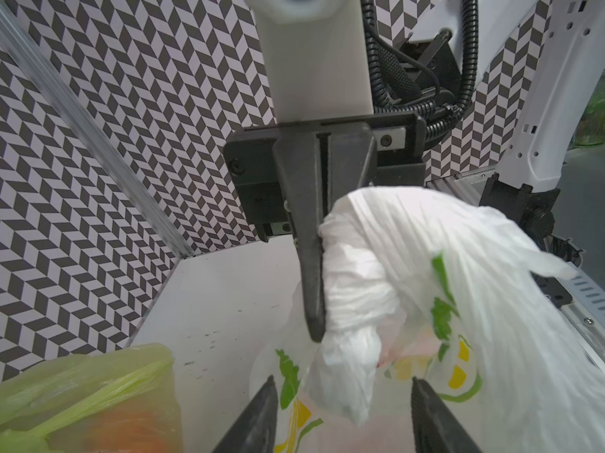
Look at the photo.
What's the distance between the yellow-green bag at 65,392 and the spot at pixel 542,80? about 59.6 cm
What depth does the camera see the yellow-green bag at 65,392 at? about 28.2 cm
Say the depth of the spot at pixel 492,20. about 20.2 cm
Please report the distance between the lens and the spot at pixel 86,262. about 52.9 cm
How far does the camera sit from the spot at pixel 381,201? about 7.6 cm
